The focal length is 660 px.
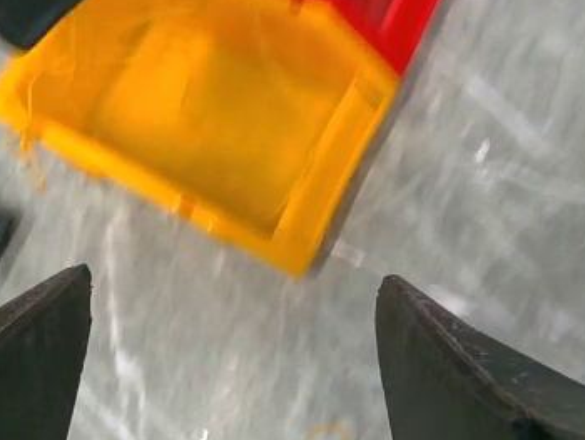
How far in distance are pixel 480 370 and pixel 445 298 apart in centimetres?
27.4

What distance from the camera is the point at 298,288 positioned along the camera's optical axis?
0.367m

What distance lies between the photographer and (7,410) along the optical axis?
99 mm

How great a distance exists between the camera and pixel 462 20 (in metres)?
0.393

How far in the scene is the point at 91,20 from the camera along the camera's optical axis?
1.178 feet

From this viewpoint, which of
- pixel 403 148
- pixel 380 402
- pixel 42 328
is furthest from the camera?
pixel 403 148

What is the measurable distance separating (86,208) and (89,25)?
107 millimetres

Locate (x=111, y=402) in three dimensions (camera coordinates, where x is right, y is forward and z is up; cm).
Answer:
(-10.2, 36.3, -10.2)

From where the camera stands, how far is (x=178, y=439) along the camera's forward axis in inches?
13.99

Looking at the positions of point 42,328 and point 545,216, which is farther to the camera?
point 545,216

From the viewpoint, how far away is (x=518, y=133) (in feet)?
1.230

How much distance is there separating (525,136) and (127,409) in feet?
0.887

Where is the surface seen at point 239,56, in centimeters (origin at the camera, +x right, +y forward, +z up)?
(-3.2, 39.7, 10.0)

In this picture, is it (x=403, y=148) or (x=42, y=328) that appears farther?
(x=403, y=148)

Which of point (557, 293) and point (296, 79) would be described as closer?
point (557, 293)

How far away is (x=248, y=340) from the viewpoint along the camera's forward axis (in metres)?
0.364

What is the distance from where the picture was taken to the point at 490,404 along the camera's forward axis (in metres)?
0.079

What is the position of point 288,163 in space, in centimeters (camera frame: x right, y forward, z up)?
(-0.3, 38.3, 3.3)

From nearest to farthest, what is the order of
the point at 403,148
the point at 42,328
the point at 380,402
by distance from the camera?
1. the point at 42,328
2. the point at 380,402
3. the point at 403,148

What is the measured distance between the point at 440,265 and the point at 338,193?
0.234 ft

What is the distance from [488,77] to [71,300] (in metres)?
0.314

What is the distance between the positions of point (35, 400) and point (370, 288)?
26.7 cm

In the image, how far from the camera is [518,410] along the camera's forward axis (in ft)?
0.251
